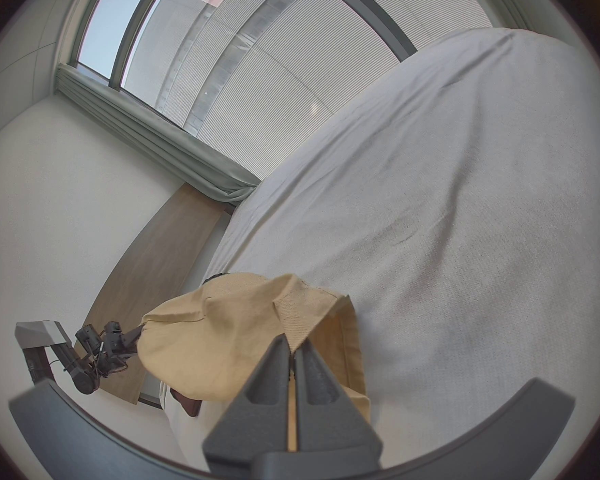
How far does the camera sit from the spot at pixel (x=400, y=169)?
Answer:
9.8 in
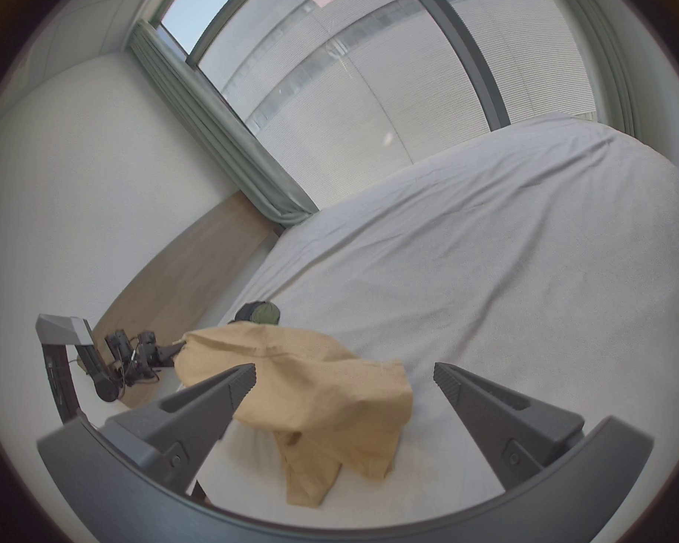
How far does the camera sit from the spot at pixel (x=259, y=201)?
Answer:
49.7 in
